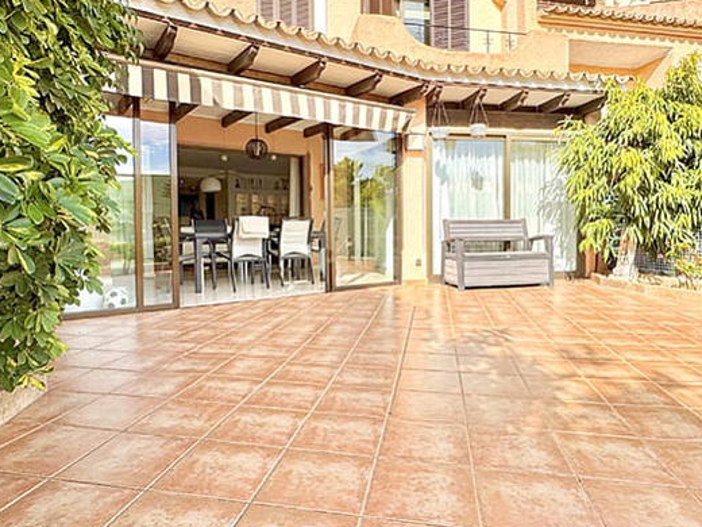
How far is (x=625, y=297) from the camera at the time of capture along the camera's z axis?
6.83m

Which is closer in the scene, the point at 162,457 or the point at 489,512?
the point at 489,512

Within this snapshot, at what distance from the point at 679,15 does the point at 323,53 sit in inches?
530

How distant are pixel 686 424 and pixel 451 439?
1.28 m

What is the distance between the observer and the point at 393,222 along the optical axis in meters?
8.63

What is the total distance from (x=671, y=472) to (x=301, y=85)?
265 inches

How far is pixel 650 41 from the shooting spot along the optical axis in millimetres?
12233

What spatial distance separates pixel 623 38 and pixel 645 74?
1.96 meters

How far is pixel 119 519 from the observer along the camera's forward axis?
1851 mm

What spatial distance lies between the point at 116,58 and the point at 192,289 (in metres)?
3.84

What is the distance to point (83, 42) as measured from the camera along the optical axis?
8.76 ft

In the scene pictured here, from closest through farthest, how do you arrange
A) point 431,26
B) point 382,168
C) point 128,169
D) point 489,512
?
1. point 489,512
2. point 128,169
3. point 382,168
4. point 431,26

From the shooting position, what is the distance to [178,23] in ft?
17.7

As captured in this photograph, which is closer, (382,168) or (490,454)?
(490,454)

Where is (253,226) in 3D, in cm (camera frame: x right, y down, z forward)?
(-162, -63, 826)

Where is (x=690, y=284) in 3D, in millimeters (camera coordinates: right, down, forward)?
(4873, 290, 6992)

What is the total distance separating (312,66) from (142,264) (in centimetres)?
351

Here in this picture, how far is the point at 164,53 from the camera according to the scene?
598cm

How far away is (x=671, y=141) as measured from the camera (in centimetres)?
688

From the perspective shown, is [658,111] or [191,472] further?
[658,111]

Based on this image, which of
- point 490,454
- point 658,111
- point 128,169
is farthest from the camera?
point 658,111

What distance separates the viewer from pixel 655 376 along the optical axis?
11.2ft

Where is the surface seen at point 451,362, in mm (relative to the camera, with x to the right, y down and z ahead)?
(782, 762, 3850)
